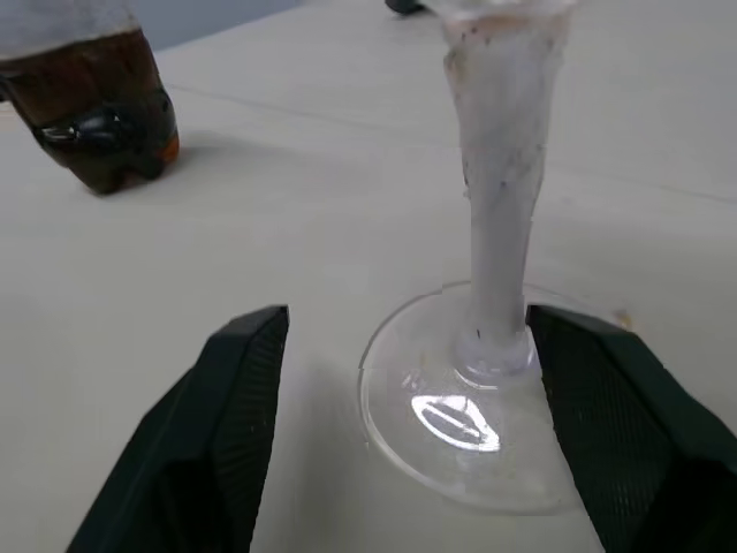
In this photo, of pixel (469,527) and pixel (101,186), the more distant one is pixel (101,186).
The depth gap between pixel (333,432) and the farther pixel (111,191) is 0.139 meters.
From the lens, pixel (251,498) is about 0.071 meters away.
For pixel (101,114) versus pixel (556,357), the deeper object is pixel (101,114).
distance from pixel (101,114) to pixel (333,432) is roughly 0.203 meters
